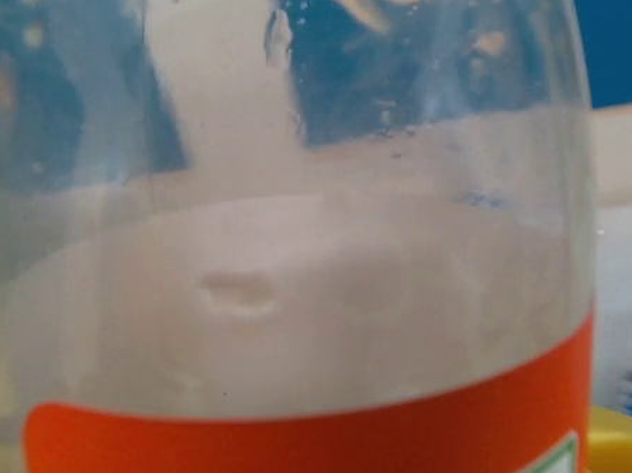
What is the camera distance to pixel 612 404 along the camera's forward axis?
18.43 inches

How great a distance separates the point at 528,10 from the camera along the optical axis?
425 millimetres

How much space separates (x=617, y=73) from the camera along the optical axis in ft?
1.73

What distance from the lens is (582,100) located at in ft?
1.70

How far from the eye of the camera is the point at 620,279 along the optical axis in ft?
1.83

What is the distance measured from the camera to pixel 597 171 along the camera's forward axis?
60.5 cm
